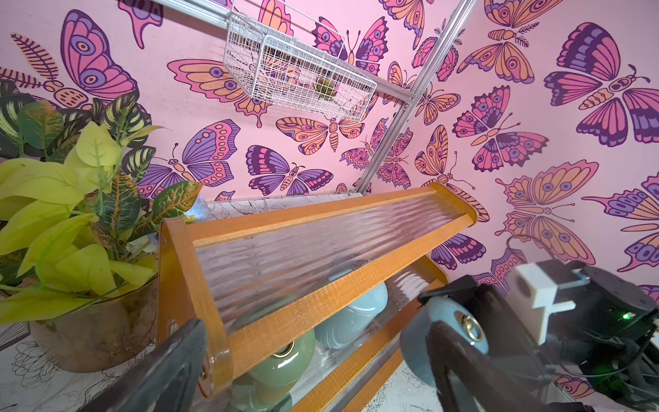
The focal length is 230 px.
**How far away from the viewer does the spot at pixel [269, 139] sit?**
25.0 inches

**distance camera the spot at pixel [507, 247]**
25.8 inches

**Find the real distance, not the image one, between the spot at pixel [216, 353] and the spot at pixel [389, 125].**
34.8 inches

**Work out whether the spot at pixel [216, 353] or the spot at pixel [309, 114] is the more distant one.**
the spot at pixel [309, 114]

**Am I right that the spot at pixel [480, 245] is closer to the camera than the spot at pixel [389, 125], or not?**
yes

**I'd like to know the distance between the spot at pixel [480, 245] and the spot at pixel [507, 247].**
2.6 inches

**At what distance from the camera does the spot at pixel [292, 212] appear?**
9.2 inches

